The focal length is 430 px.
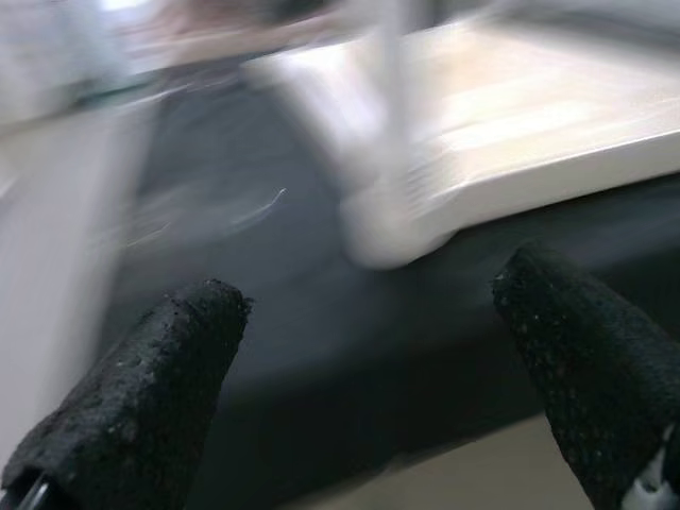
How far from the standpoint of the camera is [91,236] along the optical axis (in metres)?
0.37

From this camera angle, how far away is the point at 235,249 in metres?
0.34

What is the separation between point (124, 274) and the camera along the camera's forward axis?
324mm

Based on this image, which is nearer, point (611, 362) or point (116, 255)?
point (611, 362)

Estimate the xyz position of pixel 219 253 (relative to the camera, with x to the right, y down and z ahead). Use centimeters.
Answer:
(-9.9, -0.1, 33.7)

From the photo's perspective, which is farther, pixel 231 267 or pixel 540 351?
pixel 231 267

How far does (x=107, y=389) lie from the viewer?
0.196 feet

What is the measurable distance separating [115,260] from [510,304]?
32.7cm

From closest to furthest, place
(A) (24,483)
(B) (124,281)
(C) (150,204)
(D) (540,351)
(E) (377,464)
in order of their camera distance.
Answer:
(A) (24,483) < (D) (540,351) < (E) (377,464) < (B) (124,281) < (C) (150,204)

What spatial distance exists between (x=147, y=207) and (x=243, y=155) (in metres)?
0.13

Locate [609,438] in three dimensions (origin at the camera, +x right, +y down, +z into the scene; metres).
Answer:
(0.039, 0.027, 0.065)

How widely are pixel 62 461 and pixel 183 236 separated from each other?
1.078 feet

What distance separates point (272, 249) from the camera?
0.33 m

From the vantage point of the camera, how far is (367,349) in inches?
9.89

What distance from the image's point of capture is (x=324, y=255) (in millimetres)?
316

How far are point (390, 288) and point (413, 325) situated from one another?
31 millimetres

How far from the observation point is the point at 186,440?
7.1 centimetres

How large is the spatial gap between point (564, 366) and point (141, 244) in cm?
34.8

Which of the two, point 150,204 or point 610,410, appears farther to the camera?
point 150,204

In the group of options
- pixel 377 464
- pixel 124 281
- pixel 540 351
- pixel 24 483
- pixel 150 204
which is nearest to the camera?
pixel 24 483

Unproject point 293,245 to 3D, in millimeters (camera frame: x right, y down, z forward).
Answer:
(-41, -7, 334)

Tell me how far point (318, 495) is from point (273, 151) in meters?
0.35

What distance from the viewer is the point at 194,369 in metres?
0.07
